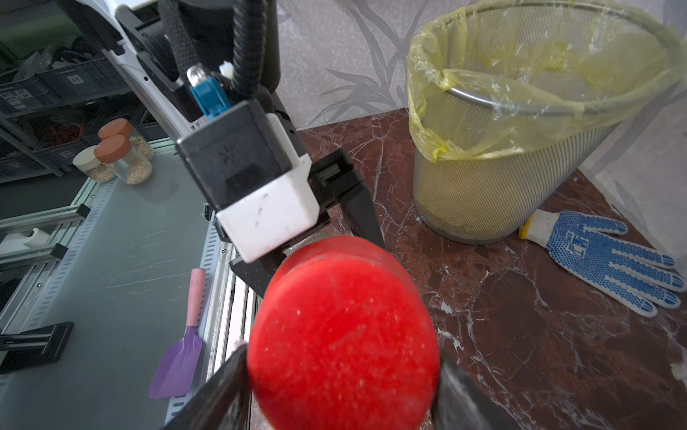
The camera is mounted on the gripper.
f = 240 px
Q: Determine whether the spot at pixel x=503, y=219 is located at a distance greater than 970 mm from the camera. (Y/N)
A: N
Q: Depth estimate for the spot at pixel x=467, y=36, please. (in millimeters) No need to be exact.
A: 374 mm
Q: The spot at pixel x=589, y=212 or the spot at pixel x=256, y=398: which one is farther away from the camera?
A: The spot at pixel x=589, y=212
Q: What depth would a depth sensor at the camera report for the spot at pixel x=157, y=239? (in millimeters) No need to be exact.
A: 588 mm
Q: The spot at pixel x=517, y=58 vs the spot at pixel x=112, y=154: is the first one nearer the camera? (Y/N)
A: Y
